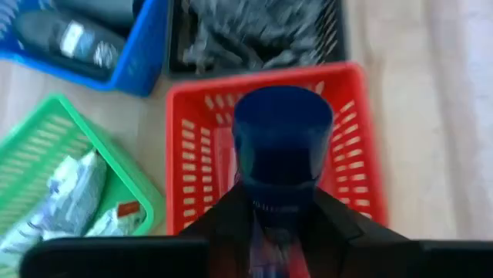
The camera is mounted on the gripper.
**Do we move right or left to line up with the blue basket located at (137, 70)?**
left

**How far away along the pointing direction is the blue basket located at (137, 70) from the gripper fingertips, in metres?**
0.091 m

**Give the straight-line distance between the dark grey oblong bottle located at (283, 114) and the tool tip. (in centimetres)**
5.8 cm

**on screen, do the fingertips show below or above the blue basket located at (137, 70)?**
below

